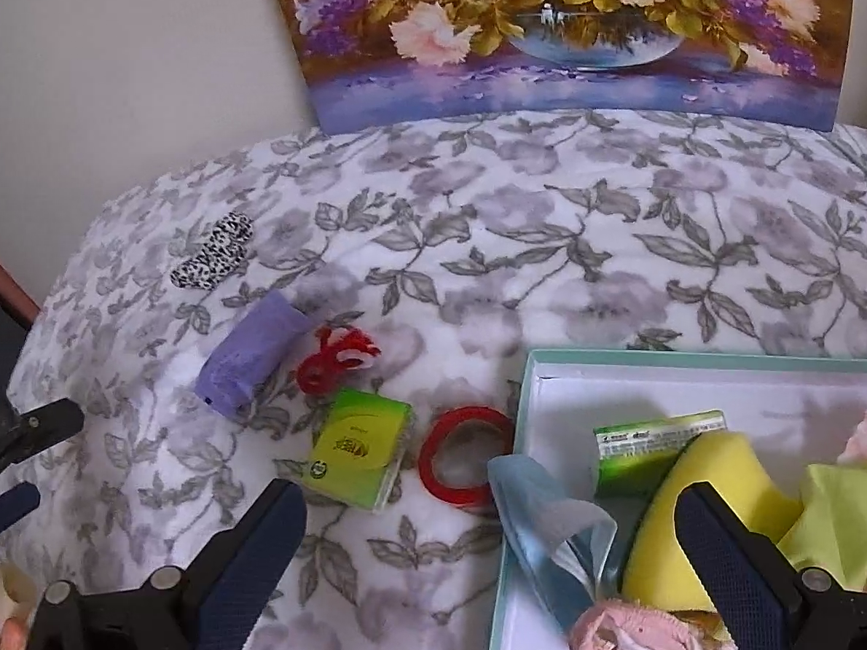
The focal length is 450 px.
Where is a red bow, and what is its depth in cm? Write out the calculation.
Position in the image: (334, 356)
Edge pixels: (318, 342), (347, 378)
Size in the image = sqrt((347 - 318)**2 + (378 - 342)**2) = 46 px
Real size ~ 3.0 cm
Distance from the camera = focal length * real size / size in the image = 450 * 3.0 / 46 = 29.3 cm
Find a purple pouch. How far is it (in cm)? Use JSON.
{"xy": [250, 353], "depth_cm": 27.3}
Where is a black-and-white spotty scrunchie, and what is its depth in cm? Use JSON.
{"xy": [215, 251], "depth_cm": 34.1}
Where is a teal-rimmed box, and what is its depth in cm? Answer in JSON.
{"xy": [727, 361], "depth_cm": 22.8}
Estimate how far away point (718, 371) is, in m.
0.24
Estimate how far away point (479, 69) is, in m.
0.39
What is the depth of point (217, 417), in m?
0.29
